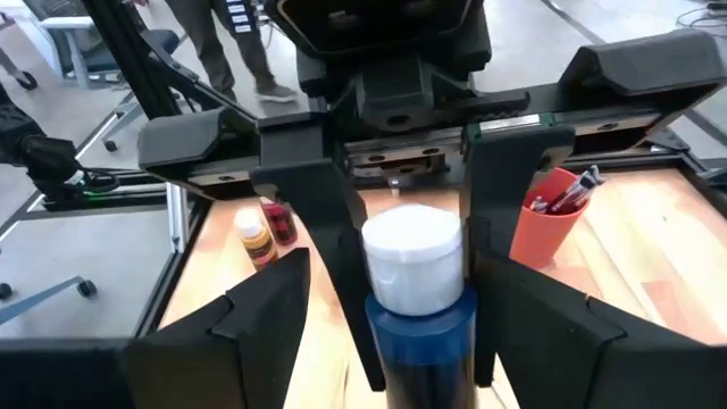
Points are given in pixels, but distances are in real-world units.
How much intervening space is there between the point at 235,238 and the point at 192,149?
17.49 inches

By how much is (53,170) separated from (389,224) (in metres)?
0.693

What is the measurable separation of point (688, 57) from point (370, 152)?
94mm

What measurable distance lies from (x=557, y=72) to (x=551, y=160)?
9.154 feet

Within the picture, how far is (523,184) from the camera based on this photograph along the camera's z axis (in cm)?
11.0

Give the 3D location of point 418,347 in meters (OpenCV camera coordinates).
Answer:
(0.015, 0.038, 0.097)

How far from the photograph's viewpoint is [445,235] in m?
0.092

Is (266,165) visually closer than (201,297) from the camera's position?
Yes

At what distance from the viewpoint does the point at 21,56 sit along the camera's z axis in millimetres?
3288

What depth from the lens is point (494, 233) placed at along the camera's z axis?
115mm

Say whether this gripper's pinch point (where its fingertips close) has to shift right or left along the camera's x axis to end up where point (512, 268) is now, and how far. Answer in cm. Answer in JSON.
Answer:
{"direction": "right", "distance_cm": 2.6}

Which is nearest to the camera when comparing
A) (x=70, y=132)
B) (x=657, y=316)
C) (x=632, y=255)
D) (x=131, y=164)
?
(x=657, y=316)

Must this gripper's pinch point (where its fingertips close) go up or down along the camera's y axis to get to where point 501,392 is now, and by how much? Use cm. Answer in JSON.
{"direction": "down", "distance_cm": 16.4}

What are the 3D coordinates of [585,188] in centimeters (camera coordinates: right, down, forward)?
(23.0, -1.4, 37.6)

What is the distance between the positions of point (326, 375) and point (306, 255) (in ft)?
1.063

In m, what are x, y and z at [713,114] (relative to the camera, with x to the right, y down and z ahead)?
(1.922, -0.477, 1.995)

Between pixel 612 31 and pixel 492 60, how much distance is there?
1.024 metres

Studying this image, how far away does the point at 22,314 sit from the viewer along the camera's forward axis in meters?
1.505

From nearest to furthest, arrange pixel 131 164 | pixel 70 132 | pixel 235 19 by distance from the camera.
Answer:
pixel 235 19 < pixel 131 164 < pixel 70 132

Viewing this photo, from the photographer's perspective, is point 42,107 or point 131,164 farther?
point 42,107

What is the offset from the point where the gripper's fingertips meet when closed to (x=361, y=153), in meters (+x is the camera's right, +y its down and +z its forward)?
(-0.011, -0.036, 0.026)

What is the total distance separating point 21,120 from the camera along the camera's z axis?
528 millimetres

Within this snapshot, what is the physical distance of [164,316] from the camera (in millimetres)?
455

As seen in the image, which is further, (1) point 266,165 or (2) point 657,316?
(2) point 657,316

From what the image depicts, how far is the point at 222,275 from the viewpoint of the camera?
0.490 m

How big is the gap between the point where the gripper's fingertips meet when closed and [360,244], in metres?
0.016

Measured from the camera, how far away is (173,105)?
0.494 metres
